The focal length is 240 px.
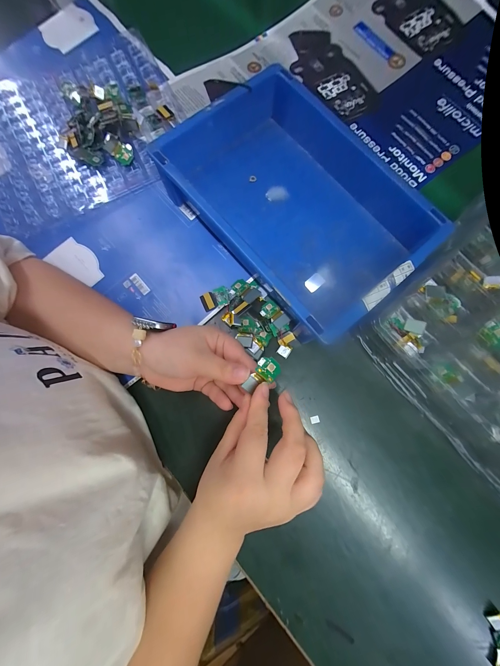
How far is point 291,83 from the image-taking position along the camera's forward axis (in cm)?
30.0

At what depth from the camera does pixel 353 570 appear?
10.49 inches

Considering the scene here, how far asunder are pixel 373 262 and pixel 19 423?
38.4cm

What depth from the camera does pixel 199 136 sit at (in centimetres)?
29.1

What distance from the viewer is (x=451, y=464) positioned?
0.929 ft

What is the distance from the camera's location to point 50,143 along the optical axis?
0.34 meters

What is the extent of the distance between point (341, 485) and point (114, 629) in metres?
0.23

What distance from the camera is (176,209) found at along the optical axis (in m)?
0.33

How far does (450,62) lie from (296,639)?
825mm

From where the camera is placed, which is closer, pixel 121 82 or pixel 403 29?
pixel 121 82

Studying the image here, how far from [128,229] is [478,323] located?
44.4cm

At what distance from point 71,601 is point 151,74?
594mm

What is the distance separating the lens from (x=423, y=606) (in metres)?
0.26

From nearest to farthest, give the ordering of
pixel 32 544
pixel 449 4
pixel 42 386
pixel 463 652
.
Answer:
1. pixel 32 544
2. pixel 42 386
3. pixel 463 652
4. pixel 449 4

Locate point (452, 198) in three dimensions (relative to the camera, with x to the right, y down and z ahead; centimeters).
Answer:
(31.2, -20.7, 36.8)

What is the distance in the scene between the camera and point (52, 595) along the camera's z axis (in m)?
0.14

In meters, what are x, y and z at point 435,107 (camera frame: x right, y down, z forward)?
(0.295, -0.358, 0.378)

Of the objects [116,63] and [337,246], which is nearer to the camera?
[337,246]

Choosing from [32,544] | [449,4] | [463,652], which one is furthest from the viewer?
[449,4]

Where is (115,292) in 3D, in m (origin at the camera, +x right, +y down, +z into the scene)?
(-0.180, -0.055, 0.320)

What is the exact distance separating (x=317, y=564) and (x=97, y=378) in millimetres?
313

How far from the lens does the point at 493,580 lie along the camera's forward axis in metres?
0.27
